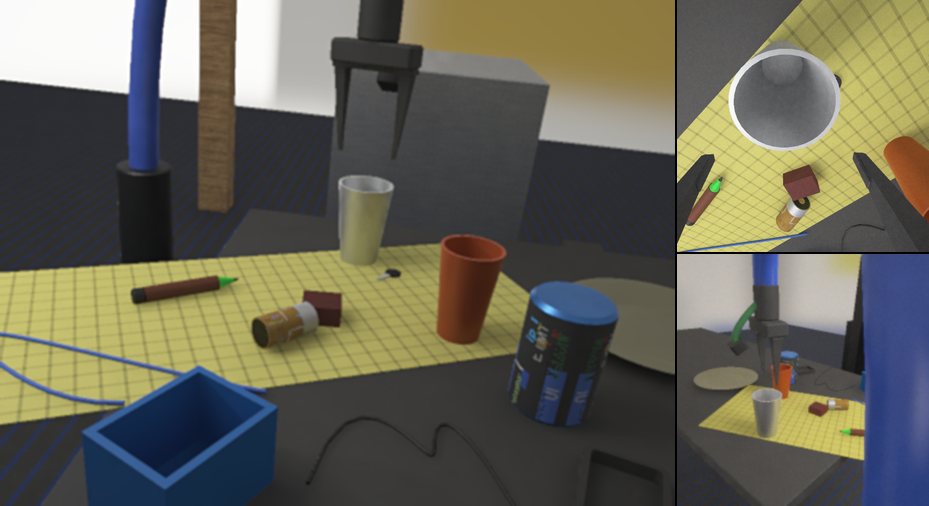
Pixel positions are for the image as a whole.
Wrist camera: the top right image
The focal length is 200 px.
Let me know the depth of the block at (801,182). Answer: ~28cm
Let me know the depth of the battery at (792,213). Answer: ~30cm
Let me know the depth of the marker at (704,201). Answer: ~28cm
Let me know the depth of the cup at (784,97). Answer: ~19cm
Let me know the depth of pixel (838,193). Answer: ~33cm
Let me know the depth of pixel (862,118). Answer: ~26cm
